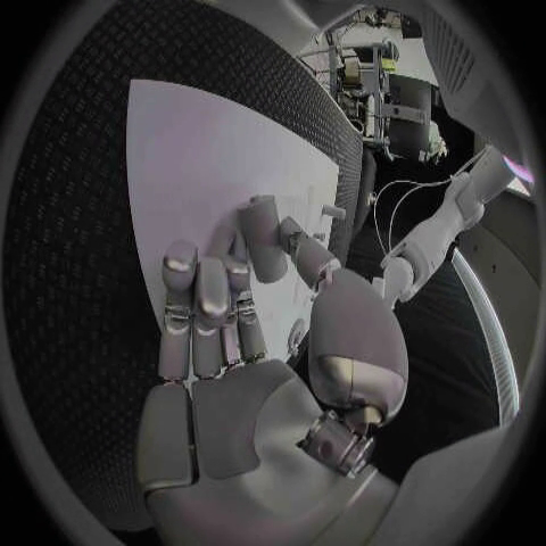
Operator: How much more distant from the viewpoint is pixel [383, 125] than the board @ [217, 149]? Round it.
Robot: About 27 inches
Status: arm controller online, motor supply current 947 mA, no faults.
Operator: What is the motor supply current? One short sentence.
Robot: The motor supply current is 947 mA.
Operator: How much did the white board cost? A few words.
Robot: Can't tell from the photo
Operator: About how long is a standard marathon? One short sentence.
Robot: A standard marathon is about 42.2 kilometres long.
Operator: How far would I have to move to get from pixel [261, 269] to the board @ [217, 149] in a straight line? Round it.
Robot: About 4 inches
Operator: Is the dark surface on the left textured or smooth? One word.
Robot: Textured
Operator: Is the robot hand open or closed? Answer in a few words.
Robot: Partly closed, with fingers curled
